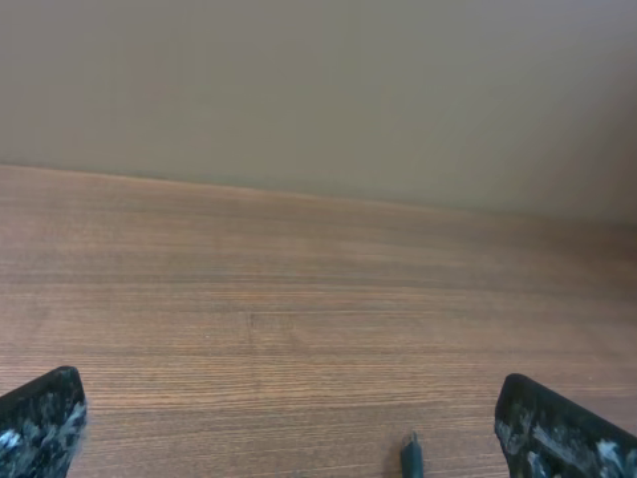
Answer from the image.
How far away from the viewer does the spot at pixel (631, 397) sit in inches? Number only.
16.0
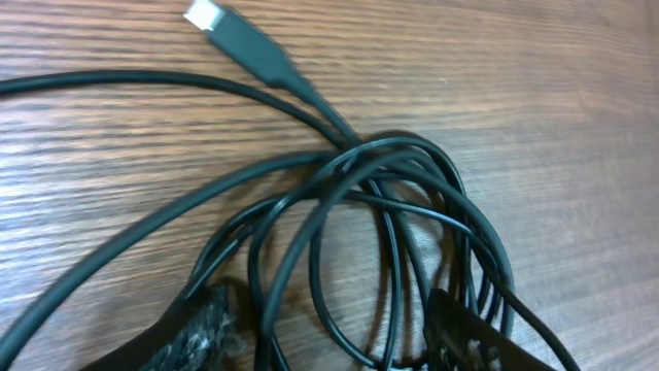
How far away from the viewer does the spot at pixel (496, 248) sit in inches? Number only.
5.2
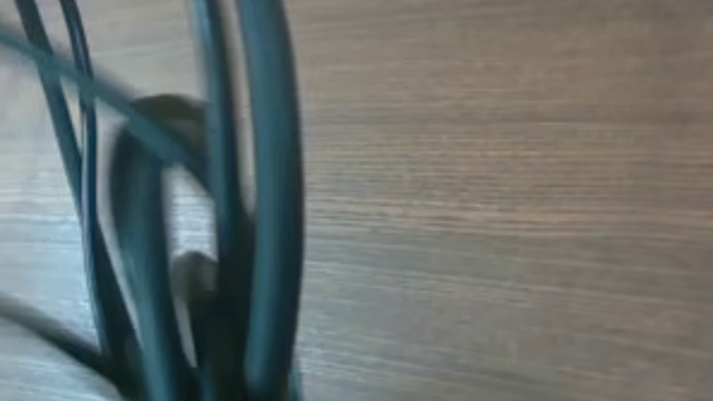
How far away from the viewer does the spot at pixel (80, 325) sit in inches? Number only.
15.4
